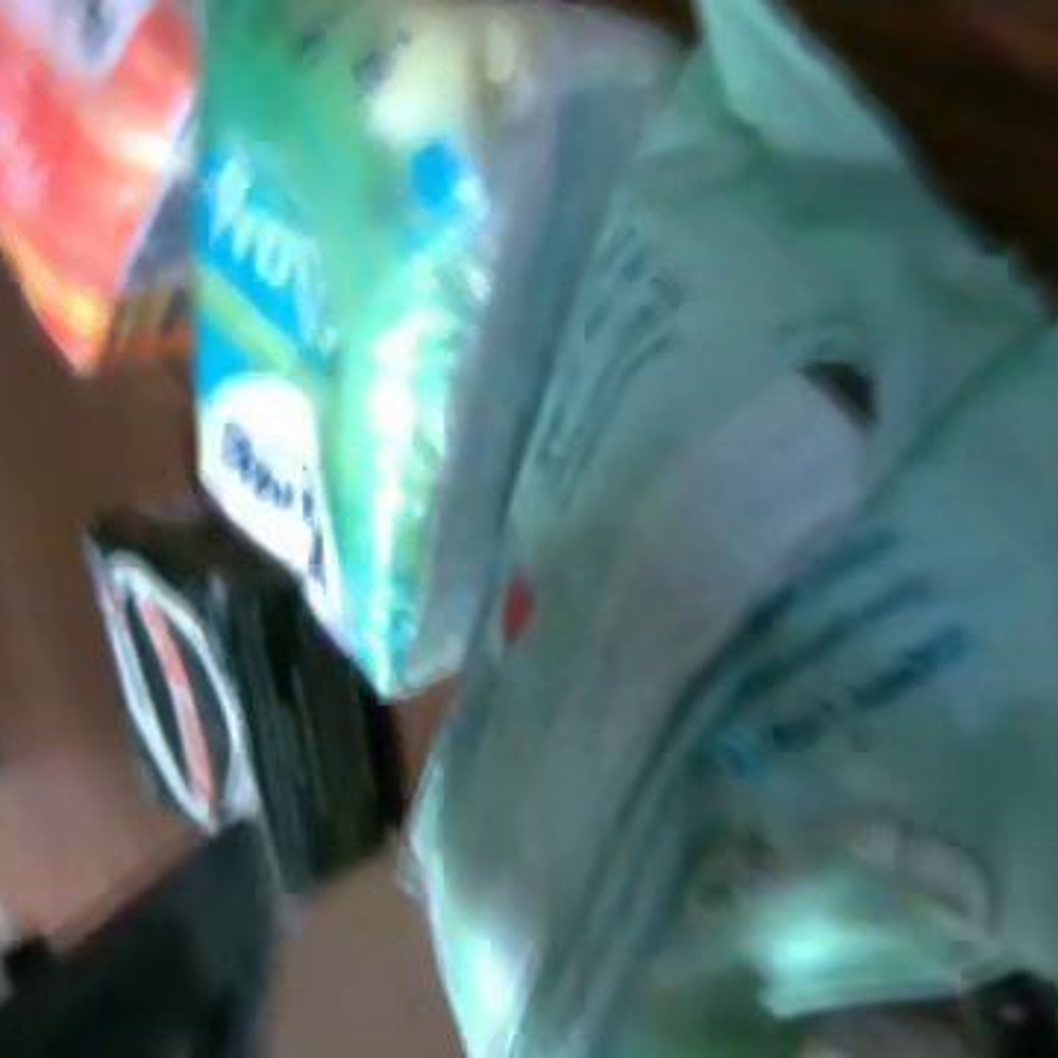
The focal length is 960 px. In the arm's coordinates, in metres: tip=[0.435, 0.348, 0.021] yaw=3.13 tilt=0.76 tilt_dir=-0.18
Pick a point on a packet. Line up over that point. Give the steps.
Packet: pixel (418, 136)
Where the gripper would land: (574, 874)
Offset right in the image ≈ -0.014 m
Offset up in the image ≈ 0.068 m
Image right, in the arm's axes = (cos(yaw), sin(yaw)) = (cos(3.13), sin(3.13)) = (-1.000, 0.012)
Image up, in the arm's axes = (-sin(yaw), cos(yaw)) = (-0.012, -1.000)
Move = offset right × image right + offset up × image up = -0.014 × (-1.000, 0.012) + 0.068 × (-0.012, -1.000) = (0.013, -0.068) m
Goal = tip + move = (0.435, 0.348) + (0.013, -0.068) = (0.448, 0.280) m
Distance to move = √(0.013² + (-0.068)²) = 0.069 m
Already lined up (within 0.02 m)? 0.069 ≥ 0.02, so no
